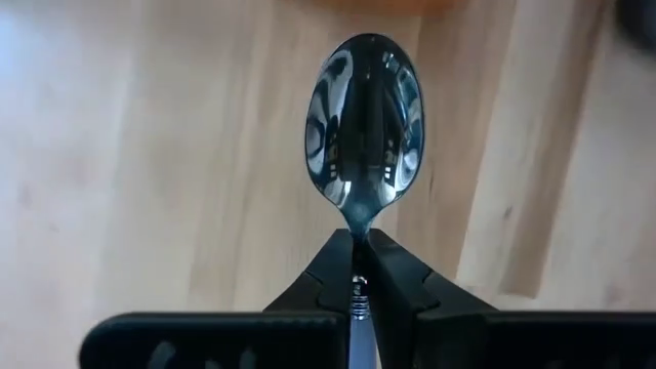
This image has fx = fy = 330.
[request] Which is closer to where the photo was taken from, the surface at (385, 333) or the surface at (479, 141)?
[reply] the surface at (385, 333)
[request] Estimate how far the surface at (479, 141) lies from the surface at (385, 333) in the physical scene. Round it. Spell it out.
[reply] twelve centimetres
[request] depth of the surface at (206, 239)
Round it. Spell it out.
[reply] seventeen centimetres
[request] How far is the surface at (72, 149) from me, looking through this camera? Round it. Spell it out.
[reply] sixteen centimetres
[request] Estimate the camera's range to the surface at (525, 282). Round it. Spell it out.
[reply] seventeen centimetres
